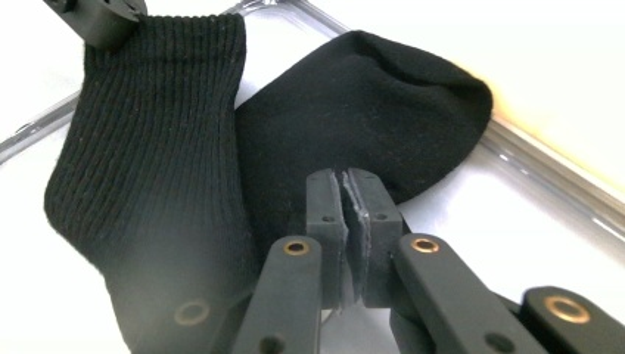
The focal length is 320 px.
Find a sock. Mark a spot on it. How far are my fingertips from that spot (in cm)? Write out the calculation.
Where the fingertips would meet: at (337, 195), depth ≈ 11.2 cm
Sock: at (143, 198), depth ≈ 9.8 cm
Ahead = object depth - fingertip depth = 9.8 - 11.2 = -1.4 cm
Right of the fingertips ≈ -6.1 cm
Down from the fingertips ≈ 0.0 cm
Distance = sqrt(ahead^2 + right^2 + down^2) = sqrt((-1.4)^2 + (-6.1)^2 + 0.0^2) = 6.3 cm
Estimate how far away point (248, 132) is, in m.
0.127
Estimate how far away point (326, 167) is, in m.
0.111
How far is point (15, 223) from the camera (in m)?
0.141
